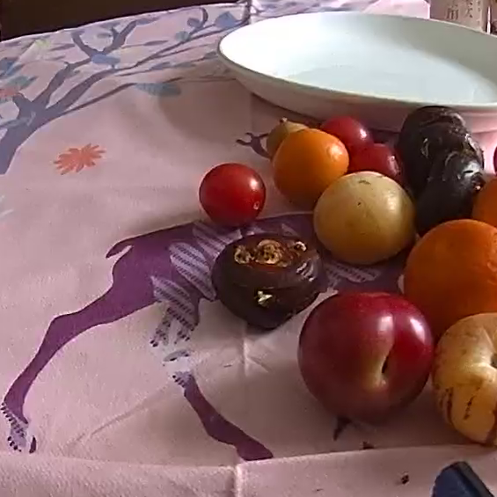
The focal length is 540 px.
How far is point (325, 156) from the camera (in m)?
0.238
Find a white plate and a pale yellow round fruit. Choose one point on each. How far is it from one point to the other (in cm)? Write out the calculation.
White plate: pixel (376, 67), depth ~ 39.7 cm
Pale yellow round fruit: pixel (361, 217), depth ~ 20.8 cm
Gap in the image plane ~ 18.3 cm
Depth gap = 39.7 - 20.8 = 18.9 cm
Straight-line distance = sqrt(gap in the image plane**2 + depth gap**2) = sqrt(18.3**2 + 18.9**2) = 26.3 cm
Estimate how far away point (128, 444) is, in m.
0.169
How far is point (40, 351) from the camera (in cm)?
20.4
